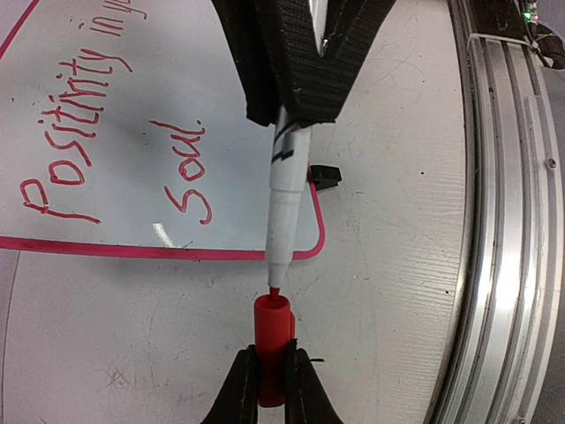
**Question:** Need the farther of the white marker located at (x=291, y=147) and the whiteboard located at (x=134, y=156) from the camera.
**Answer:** The whiteboard.

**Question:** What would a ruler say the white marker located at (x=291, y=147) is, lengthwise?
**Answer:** 4.6cm.

